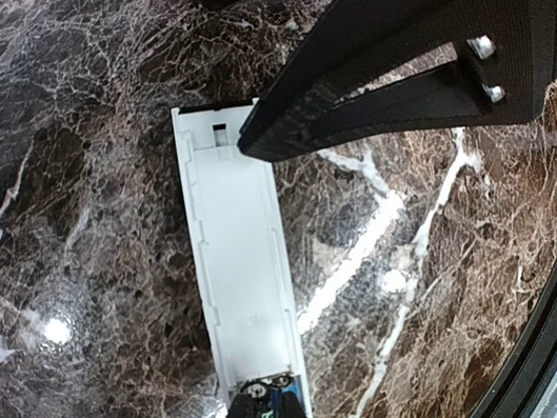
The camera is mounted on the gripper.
depth at point (x=106, y=68) (centimeters): 13
point (x=172, y=386) or point (x=492, y=82) farther away: point (x=172, y=386)
line length point (x=492, y=82) to point (x=278, y=52) (centimeters): 10
measured depth of point (x=349, y=253) (centimeters): 14
depth to point (x=70, y=66) (centimeters): 12
